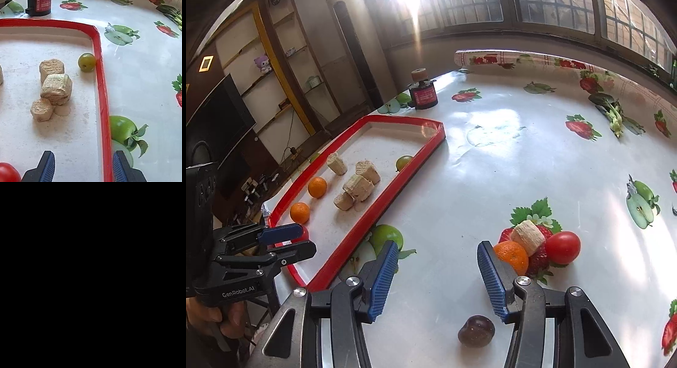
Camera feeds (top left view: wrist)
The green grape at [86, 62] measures 1.0 inches across.
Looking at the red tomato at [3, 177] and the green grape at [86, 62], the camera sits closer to the red tomato.
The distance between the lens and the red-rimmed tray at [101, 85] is 8.1 inches.
